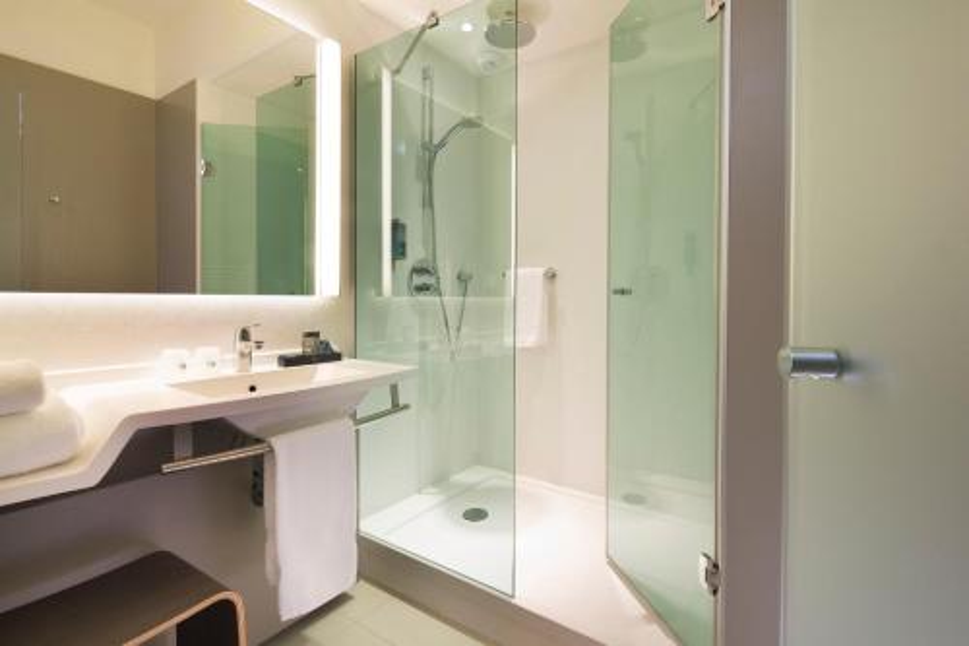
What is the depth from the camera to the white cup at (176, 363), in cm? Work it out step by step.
Opposite edges: (156, 363), (190, 363)
Actual span across the view ≈ 9.9 cm
Span in pixels = 190 - 156 = 34 px
Focal length ≈ 440 px
Distance from the camera = focal length * actual span / span in pixels = 440 * 9.9 / 34 = 128.1 cm
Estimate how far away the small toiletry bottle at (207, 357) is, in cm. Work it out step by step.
Opposite edges: (190, 359), (222, 359)
Actual span across the view ≈ 9.6 cm
Span in pixels = 222 - 190 = 32 px
Distance from the camera = focal length * actual span / span in pixels = 440 * 9.6 / 32 = 132.0 cm
